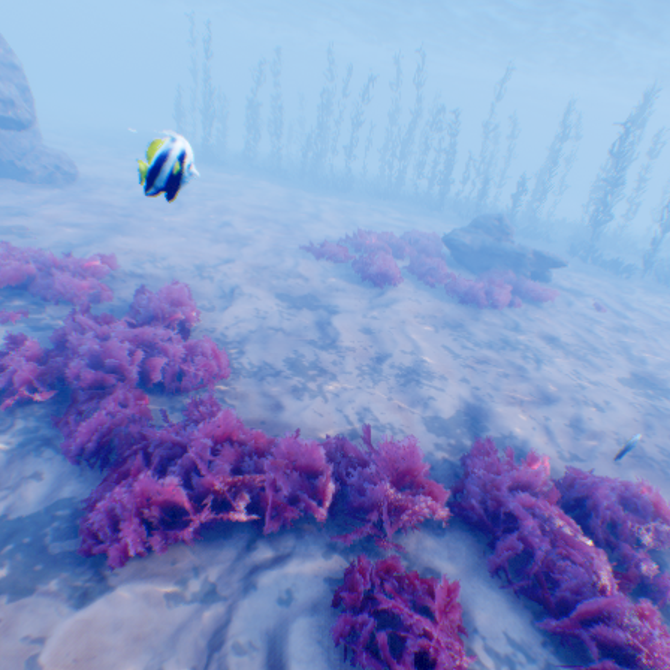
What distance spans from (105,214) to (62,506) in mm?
12770

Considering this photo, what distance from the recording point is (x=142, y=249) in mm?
12808

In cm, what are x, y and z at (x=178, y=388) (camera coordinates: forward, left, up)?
(678, 212, -76)

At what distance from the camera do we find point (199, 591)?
397 cm

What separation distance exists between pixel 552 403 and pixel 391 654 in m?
6.07

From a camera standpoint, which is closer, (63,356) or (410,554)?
(410,554)

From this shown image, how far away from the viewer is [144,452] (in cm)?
508

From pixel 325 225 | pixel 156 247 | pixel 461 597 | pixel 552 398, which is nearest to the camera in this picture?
pixel 461 597

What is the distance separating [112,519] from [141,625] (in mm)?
917

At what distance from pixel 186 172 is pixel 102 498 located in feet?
9.69

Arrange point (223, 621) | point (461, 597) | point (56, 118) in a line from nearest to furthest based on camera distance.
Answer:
1. point (223, 621)
2. point (461, 597)
3. point (56, 118)

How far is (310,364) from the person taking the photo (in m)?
8.17

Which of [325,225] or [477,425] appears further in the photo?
[325,225]

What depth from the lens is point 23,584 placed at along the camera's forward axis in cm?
388

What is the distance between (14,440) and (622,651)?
633 cm

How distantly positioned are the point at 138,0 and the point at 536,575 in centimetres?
7757

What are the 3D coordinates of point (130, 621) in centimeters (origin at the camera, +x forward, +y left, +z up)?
(368, 156, -222)

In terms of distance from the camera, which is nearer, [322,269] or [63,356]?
[63,356]

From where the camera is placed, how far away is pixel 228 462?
16.3 ft

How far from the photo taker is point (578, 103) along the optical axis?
224ft

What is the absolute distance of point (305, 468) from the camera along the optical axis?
5122mm

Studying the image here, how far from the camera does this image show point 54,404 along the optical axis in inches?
242

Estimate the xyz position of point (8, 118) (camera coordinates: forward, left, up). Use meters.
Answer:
(15.79, 9.68, 6.37)
